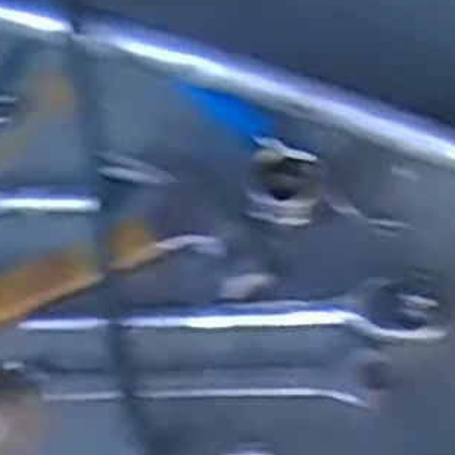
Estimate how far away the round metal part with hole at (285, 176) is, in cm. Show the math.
Edge pixels: (278, 138), (278, 225)
Real size ≈ 5.3 cm
Size in pixels = 225 - 138 = 87 px
Focal length ≈ 1150 px
Distance from the camera = focal length * real size / size in pixels = 1150 * 5.3 / 87 = 70.1 cm
